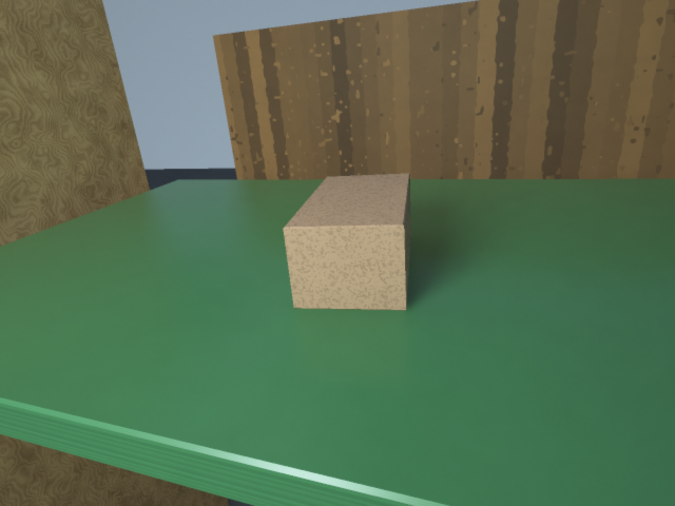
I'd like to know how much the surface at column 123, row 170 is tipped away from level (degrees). 90
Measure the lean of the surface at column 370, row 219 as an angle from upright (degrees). 90
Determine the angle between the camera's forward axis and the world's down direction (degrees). 68
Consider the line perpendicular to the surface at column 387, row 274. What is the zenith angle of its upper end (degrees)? 90
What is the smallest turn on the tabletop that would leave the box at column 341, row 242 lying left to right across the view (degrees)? 80
